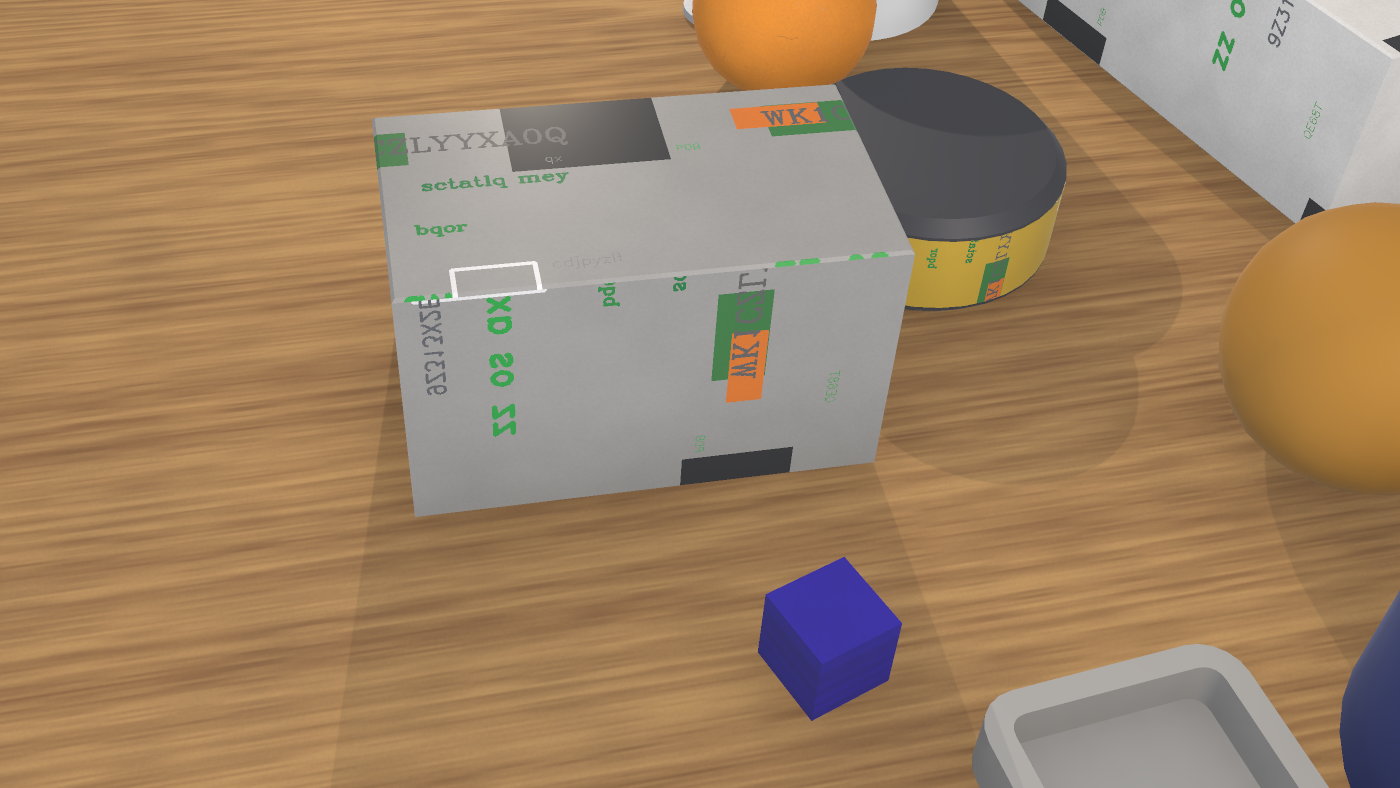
The distance from the box at (637, 293) to the can at (960, 180) is 13.7 cm.
The depth of the box at (637, 293) is 36.3 cm.
Between the can at (960, 180) and the block at (828, 637), the object deeper in the scene is the can.
Seen from the camera, point (1325, 217) lies at a depth of 40.6 cm.
